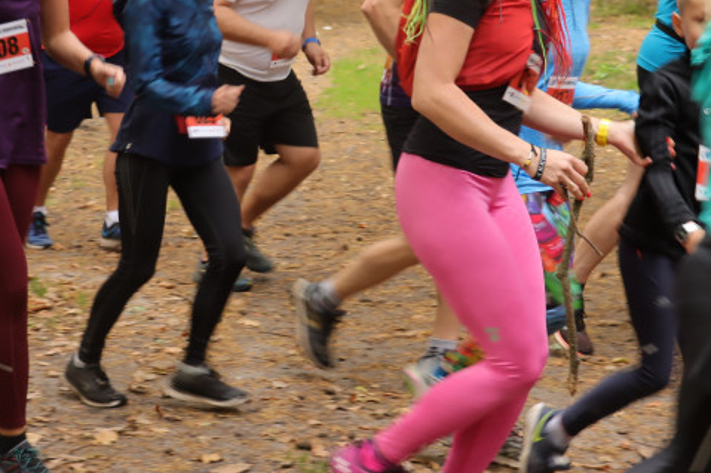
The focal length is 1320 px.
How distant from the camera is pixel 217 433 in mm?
5747

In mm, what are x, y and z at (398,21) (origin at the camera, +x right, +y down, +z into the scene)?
(178, -891, 5462)

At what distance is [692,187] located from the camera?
4.87 metres

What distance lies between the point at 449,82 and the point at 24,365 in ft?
6.39

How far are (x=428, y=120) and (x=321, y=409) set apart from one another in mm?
2264

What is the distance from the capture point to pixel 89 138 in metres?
13.8

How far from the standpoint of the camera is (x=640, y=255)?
4.84 metres

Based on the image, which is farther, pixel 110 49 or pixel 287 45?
pixel 110 49

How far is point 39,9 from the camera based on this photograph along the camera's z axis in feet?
15.7

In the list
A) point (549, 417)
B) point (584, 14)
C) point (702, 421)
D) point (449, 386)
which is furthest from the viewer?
point (584, 14)

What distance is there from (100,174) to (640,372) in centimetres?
781

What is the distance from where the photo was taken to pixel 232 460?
5.46 meters

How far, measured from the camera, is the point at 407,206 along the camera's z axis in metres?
4.24

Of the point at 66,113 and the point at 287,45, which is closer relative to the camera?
the point at 287,45

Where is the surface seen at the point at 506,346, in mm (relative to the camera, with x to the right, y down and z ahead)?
(474, 343, 4158)

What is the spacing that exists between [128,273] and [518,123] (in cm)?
207

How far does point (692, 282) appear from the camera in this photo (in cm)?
353

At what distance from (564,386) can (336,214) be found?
397 cm

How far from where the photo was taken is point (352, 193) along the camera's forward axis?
11.1m

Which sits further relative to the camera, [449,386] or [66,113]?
[66,113]

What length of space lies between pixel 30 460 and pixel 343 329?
8.82 feet

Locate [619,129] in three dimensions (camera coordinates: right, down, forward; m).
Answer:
(0.88, -0.36, 4.39)

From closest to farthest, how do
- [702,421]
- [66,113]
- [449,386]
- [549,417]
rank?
[702,421] < [449,386] < [549,417] < [66,113]
